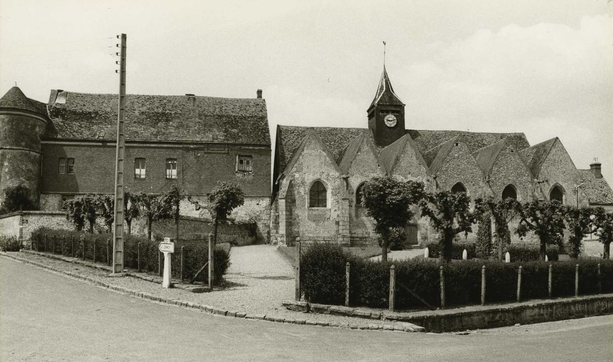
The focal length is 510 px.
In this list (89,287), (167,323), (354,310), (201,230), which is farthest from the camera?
(201,230)

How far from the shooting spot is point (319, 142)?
1512 inches

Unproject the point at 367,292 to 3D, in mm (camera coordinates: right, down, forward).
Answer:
(1895, 3475, 15945)

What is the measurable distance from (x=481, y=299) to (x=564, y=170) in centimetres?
2860

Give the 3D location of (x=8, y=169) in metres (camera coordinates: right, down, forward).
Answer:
(-22.35, -0.87, 38.34)

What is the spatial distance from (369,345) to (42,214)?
2976 cm

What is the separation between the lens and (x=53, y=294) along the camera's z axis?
15.8 meters

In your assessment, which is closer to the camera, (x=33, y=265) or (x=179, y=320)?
(x=179, y=320)

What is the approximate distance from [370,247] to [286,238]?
590 centimetres

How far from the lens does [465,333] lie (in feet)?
51.0

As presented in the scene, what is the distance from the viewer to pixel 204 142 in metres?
43.3

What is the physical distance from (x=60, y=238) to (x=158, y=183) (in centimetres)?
1481

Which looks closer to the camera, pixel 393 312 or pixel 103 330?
pixel 103 330

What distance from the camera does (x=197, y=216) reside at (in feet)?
134

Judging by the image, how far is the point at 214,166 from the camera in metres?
43.2

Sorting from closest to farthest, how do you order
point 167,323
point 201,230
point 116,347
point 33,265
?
point 116,347
point 167,323
point 33,265
point 201,230

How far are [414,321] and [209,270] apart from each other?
23.3ft

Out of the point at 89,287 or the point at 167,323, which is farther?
the point at 89,287

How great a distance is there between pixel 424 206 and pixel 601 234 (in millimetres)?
13858

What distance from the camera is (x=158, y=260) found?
2039cm

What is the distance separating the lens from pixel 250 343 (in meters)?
10.9

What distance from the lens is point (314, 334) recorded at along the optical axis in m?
12.5

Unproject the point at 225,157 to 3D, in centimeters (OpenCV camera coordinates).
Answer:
(-689, -196, 4353)
